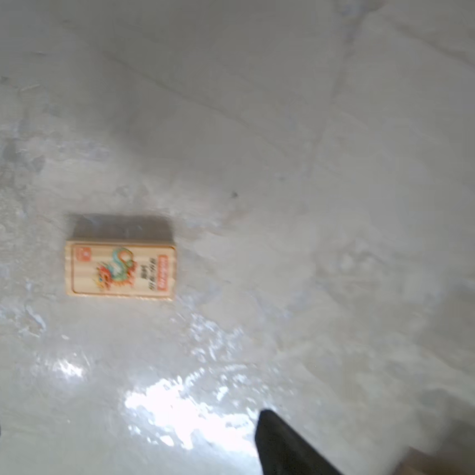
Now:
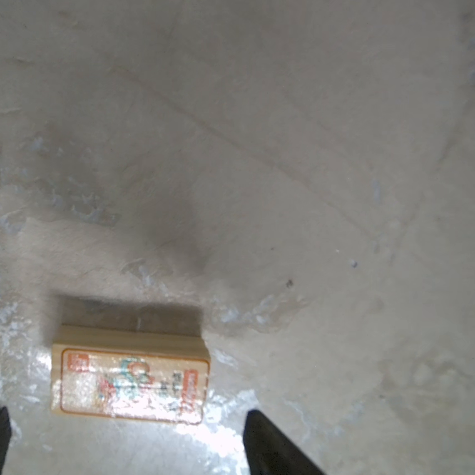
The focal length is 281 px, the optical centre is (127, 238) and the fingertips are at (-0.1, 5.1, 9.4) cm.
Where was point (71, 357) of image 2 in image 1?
[78, 250]
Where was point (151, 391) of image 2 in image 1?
[135, 273]
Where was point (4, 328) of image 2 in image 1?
[31, 242]
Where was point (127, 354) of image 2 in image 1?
[116, 246]
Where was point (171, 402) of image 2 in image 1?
[151, 281]
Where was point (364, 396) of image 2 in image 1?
[303, 283]
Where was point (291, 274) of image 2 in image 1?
[235, 188]
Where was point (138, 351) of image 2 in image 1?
[124, 243]
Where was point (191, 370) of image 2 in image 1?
[163, 255]
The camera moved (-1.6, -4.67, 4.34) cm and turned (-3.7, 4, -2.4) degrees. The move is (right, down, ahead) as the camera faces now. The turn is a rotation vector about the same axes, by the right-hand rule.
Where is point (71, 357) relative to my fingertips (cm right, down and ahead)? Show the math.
Same point in image 1: (78, 250)
Lens distortion: small
With the camera's turn undone = (78, 250) rotated by (3.7, -4, 2.4) degrees = (57, 229)
Shift in y = 229 - 357 = -128 px
Pixels from centre = 229 - 238 = -9 px
Depth = (focal length * move down - pixels from centre * move ahead) / shift = (281 * (-4.67) - (-9) * 4.34) / (-128) = (-1312.27 - (-39.06)) / (-128) = -1273.21 / (-128) = 9.9 cm
Right of the camera ≈ -1.9 cm
Down from the camera ≈ 3.9 cm
Offset = (right, down, depth) - fingertips = (-1.9, 3.9, 9.9) - (-0.1, 5.1, 9.4) = (-1.8, -1.2, 0.5) cm
Between the fingers? maybe
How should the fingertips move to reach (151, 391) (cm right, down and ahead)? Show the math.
Same point in image 1: (135, 273)
Lens distortion: small
With the camera's turn undone = (135, 273) rotated by (3.7, -4, 2.4) degrees = (114, 255)
Shift in y = 255 - 391 = -136 px
Pixels from centre = 255 - 238 = 17 px
Depth = (focal length * move down - pixels from centre * move ahead) / shift = (281 * (-4.67) - 17 * 4.34) / (-136) = (-1312.27 - 73.78) / (-136) = -1386.05 / (-136) = 10.2 cm
Right of the camera ≈ 0.9 cm
Down from the camera ≈ 5.3 cm
Offset = (right, down, depth) - fingertips = (0.9, 5.3, 10.2) - (-0.1, 5.1, 9.4) = (1.0, 0.2, 0.8) cm
Between the fingers? maybe
